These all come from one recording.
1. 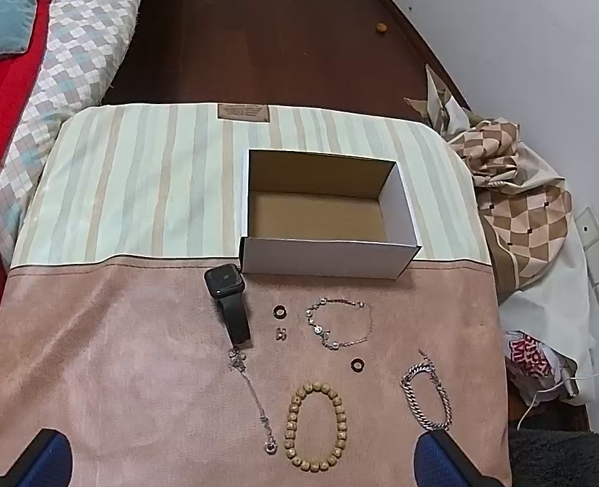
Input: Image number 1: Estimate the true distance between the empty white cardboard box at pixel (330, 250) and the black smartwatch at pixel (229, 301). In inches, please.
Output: 4.5
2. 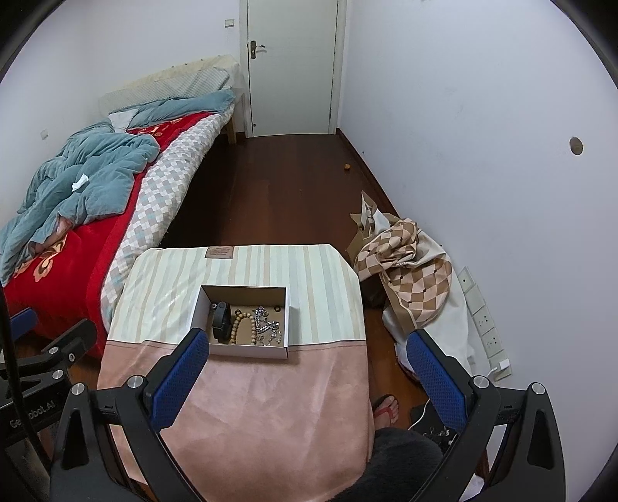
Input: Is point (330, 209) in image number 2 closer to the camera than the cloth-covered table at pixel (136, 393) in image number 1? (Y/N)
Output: N
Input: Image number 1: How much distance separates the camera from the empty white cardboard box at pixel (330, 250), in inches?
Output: 16.6
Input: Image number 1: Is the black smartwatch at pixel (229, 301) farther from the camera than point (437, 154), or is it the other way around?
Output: point (437, 154)
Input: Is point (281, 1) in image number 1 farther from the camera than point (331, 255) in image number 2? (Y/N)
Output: Y
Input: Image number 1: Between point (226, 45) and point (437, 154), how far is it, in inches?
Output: 48.2
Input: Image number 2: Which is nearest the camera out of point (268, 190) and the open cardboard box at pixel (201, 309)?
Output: open cardboard box at pixel (201, 309)
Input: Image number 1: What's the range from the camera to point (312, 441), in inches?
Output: 14.3
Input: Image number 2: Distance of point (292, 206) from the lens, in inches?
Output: 57.5
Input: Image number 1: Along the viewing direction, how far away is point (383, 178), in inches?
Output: 20.1
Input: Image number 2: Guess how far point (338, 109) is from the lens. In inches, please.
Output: 81.7
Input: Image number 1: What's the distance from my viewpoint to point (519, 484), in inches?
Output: 14.2
